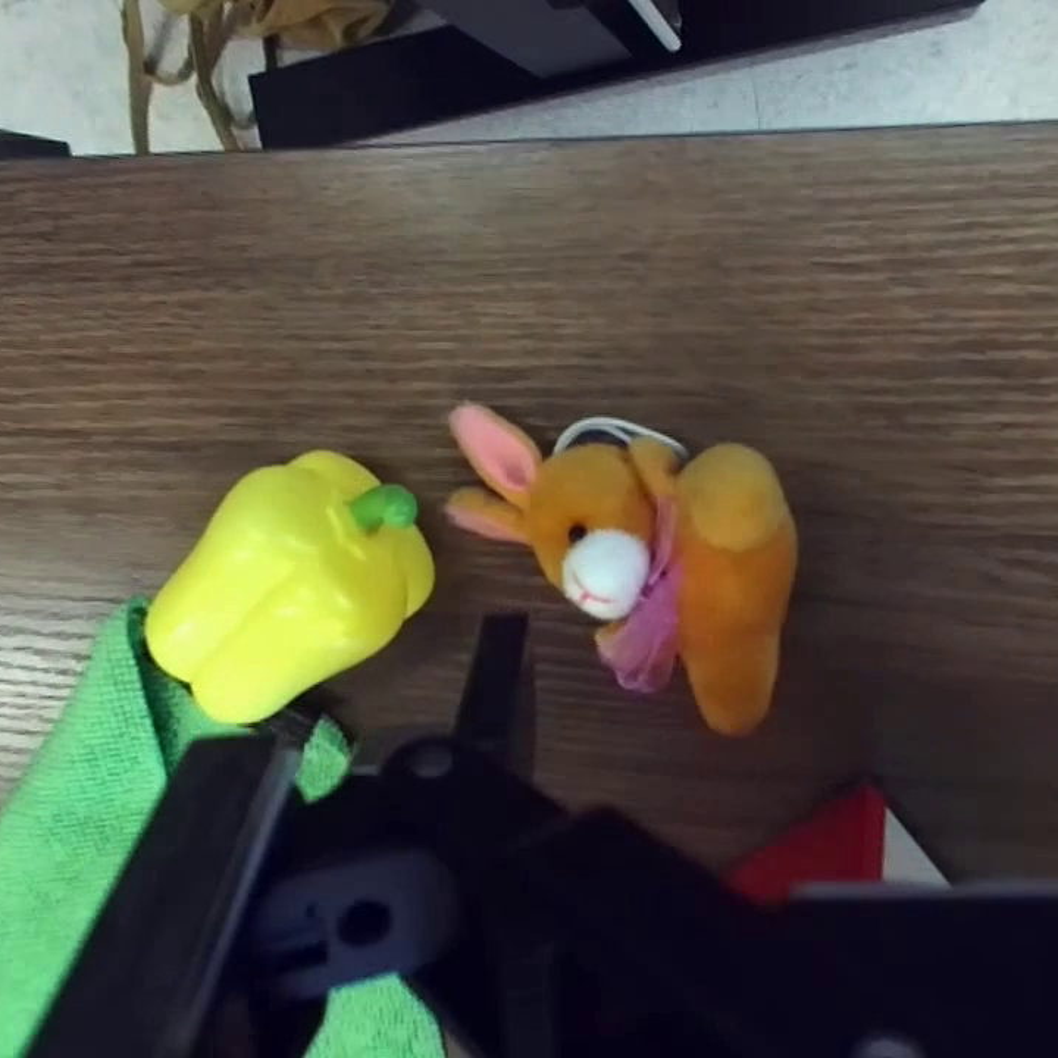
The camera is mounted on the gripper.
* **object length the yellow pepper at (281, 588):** 6.5 centimeters
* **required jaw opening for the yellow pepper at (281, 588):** 4.5 centimeters
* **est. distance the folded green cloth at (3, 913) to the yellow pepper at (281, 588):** 15.6 centimeters
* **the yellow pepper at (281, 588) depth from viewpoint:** 23.0 centimeters
